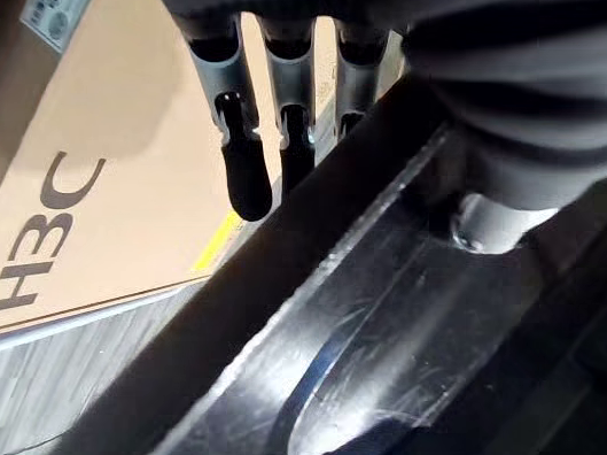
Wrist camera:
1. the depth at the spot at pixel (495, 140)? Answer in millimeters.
65
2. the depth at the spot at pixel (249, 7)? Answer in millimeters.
78
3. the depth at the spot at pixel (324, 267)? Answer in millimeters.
77
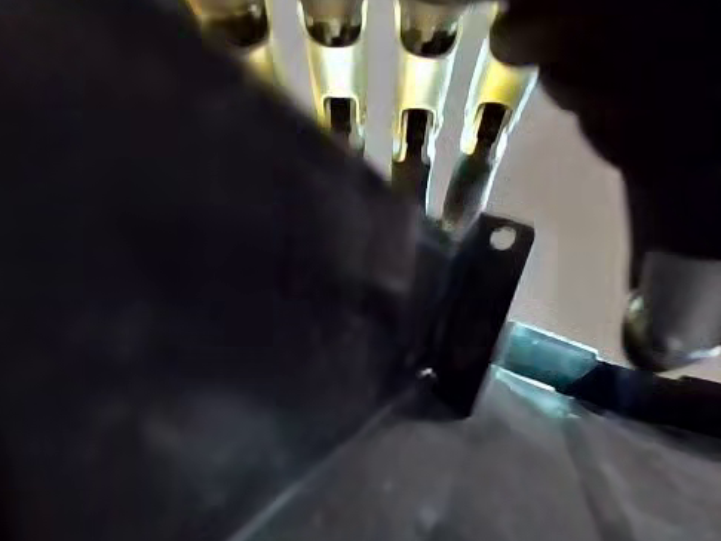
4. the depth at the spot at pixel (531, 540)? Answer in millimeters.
104
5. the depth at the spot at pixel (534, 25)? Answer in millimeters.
50
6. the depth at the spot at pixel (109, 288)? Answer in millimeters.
62
